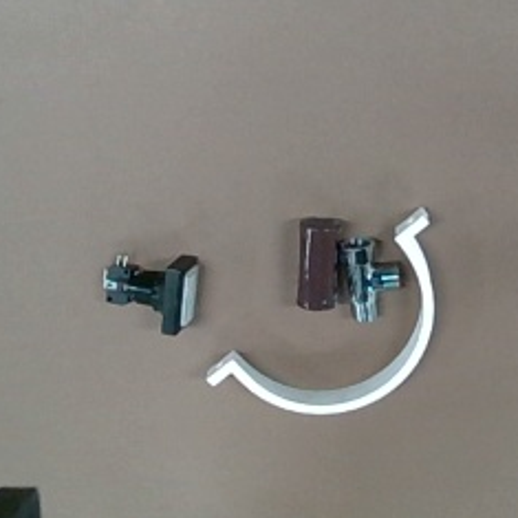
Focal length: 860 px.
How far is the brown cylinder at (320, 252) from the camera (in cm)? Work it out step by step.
Real size ≈ 6.3 cm
Edge pixels: (319, 310), (321, 219)
Apparent size = √((321 - 319)² + (310 - 219)²) = 91 px
Distance from the camera = focal length × real size / apparent size = 860 × 6.3 / 91 = 59.5 cm
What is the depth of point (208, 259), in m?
0.615
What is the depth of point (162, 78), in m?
0.581
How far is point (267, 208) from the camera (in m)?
0.605
